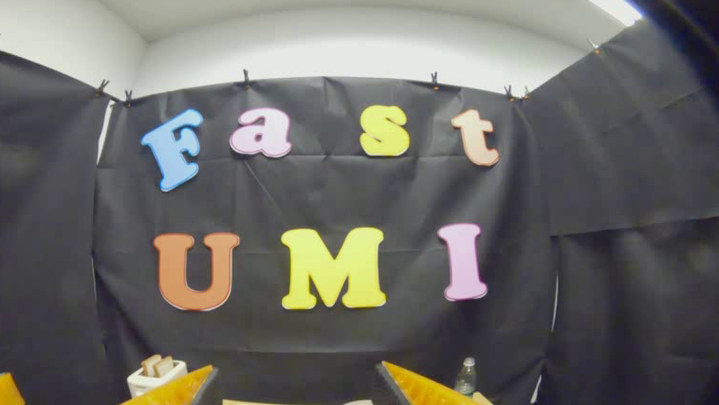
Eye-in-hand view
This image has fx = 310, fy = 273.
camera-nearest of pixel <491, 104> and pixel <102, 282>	Pixel <102, 282>
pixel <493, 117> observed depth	4.4 feet
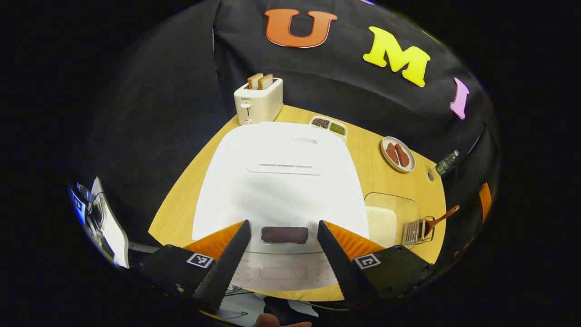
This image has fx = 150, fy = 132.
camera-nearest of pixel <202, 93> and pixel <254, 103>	Pixel <254, 103>
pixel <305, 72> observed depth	1.6 feet
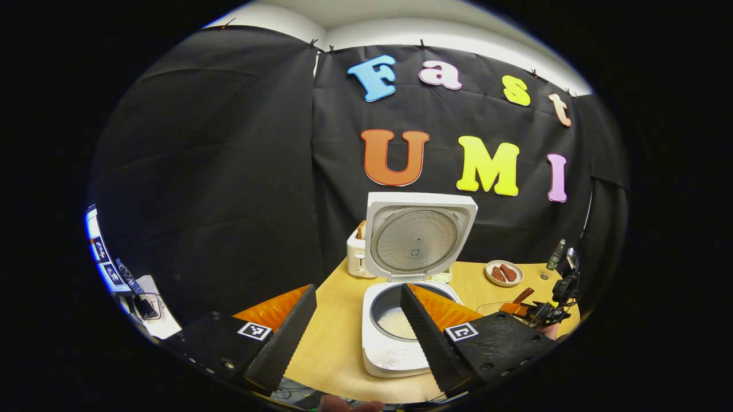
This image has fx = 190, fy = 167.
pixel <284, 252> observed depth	2.4 feet
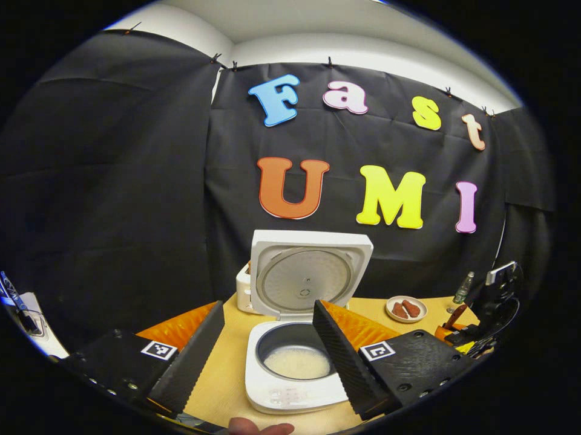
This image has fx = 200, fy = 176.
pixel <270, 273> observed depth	1.1 feet
